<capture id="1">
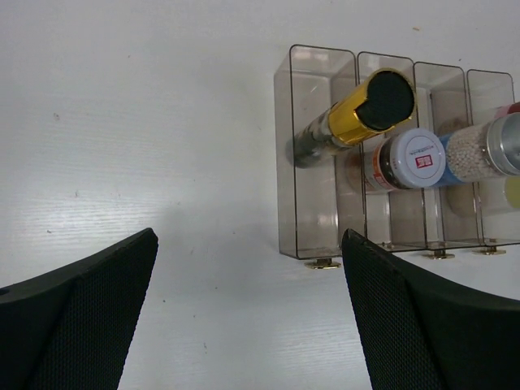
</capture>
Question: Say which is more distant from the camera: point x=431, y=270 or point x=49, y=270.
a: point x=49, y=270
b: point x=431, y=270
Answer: b

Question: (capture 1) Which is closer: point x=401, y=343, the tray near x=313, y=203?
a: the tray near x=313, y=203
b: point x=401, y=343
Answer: b

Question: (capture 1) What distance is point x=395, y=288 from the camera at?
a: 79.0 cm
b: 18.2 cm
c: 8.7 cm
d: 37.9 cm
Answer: c

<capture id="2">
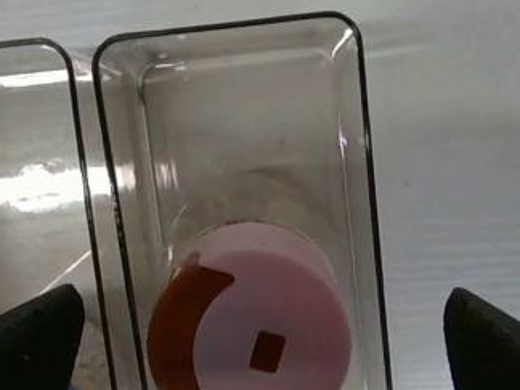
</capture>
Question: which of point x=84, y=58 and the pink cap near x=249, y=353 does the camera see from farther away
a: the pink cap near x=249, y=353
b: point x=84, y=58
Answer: b

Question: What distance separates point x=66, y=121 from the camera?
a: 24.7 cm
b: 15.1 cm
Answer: a

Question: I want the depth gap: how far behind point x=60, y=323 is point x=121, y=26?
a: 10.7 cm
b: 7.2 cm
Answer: a

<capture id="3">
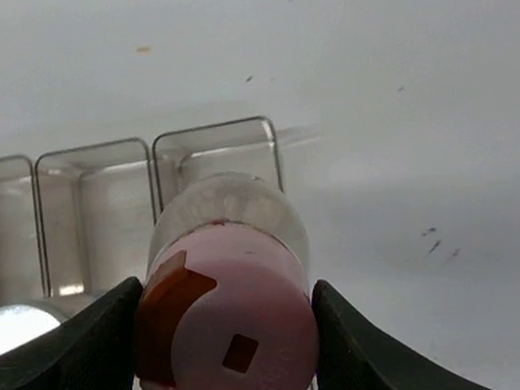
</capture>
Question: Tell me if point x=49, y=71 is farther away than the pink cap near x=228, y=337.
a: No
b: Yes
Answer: b

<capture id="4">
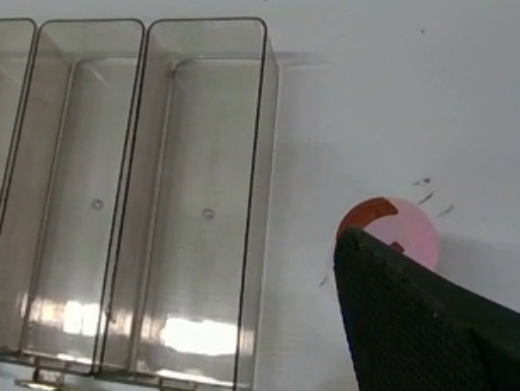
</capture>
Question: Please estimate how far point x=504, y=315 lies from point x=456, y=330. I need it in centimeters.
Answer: 1.2 cm

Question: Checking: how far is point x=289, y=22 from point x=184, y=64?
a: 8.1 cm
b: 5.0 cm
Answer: a

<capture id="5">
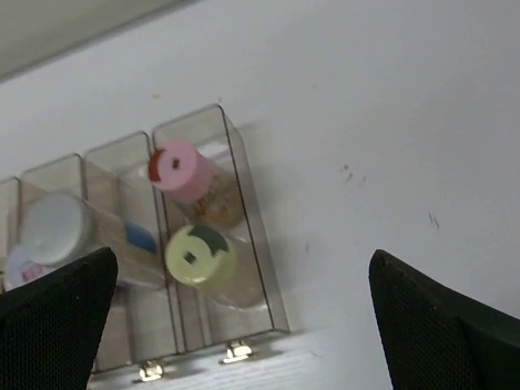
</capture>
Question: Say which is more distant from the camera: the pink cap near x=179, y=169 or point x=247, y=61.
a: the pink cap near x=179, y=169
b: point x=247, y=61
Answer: b

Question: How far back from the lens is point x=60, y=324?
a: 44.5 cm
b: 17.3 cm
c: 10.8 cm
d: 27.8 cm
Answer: c

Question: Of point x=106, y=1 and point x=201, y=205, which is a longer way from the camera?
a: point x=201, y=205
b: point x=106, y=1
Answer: b

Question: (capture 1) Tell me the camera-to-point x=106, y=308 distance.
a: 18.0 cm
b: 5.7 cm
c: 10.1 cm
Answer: c

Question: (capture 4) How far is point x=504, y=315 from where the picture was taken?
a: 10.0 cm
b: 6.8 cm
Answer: a

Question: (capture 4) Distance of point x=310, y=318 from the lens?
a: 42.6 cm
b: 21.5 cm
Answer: a

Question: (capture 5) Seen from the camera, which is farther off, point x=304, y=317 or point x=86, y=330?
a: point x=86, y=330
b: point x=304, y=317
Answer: b

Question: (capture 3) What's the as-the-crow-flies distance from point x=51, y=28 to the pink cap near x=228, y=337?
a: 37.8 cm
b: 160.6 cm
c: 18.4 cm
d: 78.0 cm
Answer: a

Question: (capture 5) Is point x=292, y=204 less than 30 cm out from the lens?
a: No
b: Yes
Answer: a

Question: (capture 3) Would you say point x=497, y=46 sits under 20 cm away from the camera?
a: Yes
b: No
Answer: b

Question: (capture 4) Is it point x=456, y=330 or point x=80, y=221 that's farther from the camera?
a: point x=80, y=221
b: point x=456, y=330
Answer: a

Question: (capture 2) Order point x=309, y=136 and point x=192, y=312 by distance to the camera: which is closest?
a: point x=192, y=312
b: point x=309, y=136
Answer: a

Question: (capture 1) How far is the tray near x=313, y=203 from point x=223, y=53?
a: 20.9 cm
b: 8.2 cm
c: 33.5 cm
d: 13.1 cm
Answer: a

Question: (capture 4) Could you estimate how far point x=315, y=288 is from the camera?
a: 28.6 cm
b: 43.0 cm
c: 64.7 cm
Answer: b

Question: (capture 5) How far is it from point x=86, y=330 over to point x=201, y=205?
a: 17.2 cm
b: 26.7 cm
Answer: b

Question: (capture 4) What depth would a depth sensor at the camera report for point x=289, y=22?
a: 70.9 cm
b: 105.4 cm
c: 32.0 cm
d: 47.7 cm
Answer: d

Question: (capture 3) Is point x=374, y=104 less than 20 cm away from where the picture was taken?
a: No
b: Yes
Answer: a

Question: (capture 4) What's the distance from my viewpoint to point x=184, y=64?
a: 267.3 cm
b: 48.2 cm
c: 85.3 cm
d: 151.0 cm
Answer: b

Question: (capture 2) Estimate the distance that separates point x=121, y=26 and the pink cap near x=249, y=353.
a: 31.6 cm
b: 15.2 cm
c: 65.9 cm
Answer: b

